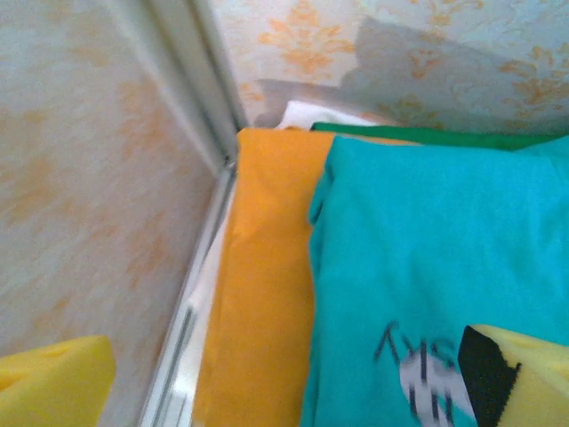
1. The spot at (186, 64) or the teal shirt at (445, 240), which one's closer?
The teal shirt at (445, 240)
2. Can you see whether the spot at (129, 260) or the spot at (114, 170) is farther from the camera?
The spot at (129, 260)
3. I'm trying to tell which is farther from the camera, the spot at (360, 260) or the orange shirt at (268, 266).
The orange shirt at (268, 266)
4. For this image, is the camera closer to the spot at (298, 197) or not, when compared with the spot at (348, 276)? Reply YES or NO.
NO
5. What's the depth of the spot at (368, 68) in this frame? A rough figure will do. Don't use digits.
Two hundred twenty-two millimetres
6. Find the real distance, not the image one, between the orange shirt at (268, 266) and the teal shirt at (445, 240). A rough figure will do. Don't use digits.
Ninety-eight millimetres
